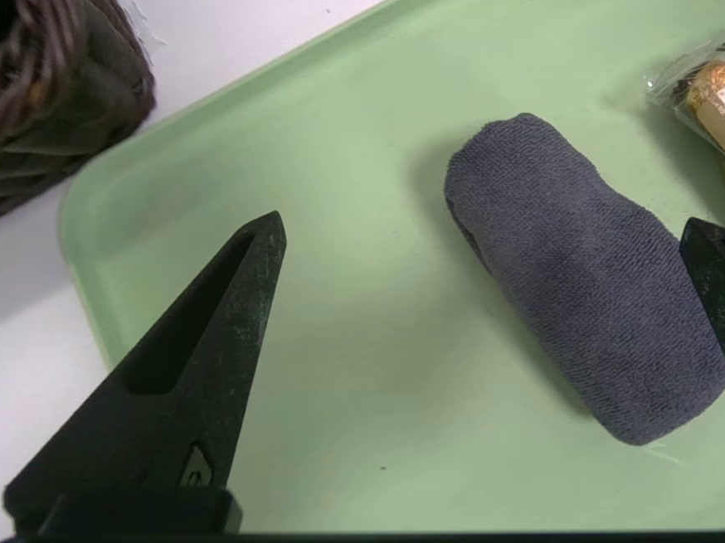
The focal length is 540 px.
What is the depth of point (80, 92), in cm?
19.3
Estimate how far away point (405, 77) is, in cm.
24.6
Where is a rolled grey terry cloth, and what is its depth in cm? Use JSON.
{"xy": [581, 278], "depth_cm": 17.7}
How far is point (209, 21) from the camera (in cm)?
26.4
